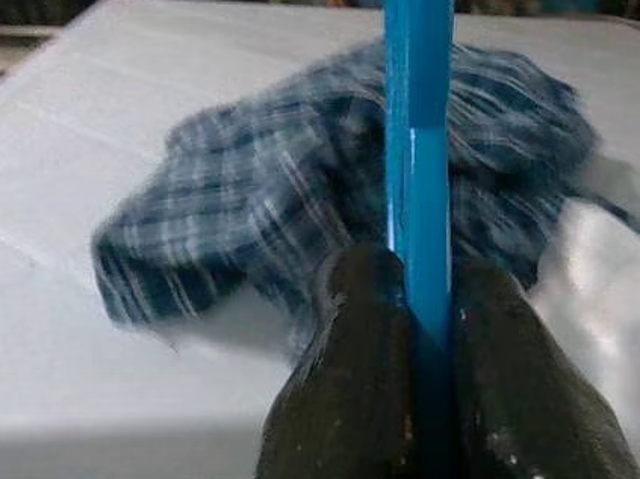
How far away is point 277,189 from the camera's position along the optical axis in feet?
0.806

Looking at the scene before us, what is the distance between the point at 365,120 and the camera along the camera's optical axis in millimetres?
250

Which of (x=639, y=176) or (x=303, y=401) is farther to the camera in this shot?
(x=639, y=176)

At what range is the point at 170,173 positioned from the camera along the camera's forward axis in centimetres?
28.9

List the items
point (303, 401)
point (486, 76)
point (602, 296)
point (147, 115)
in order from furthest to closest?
point (147, 115) > point (486, 76) > point (602, 296) > point (303, 401)

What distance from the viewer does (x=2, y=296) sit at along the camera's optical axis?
0.928 feet

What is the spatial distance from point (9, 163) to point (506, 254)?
31.5cm

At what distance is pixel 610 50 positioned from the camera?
29.79 inches

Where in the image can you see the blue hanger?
(418, 109)

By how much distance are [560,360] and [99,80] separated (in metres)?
0.557

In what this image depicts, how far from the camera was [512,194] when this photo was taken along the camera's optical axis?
28.5 cm

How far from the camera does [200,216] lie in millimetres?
255

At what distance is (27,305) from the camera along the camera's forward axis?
27.6 cm

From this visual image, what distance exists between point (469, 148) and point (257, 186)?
0.102 metres

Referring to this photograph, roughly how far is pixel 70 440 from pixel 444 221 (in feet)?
0.647

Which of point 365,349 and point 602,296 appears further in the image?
point 602,296

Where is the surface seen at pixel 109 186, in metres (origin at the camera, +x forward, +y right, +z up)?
(0.381, -0.125, 0.032)

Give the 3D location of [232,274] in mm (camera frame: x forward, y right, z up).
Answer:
(272, -37, -15)
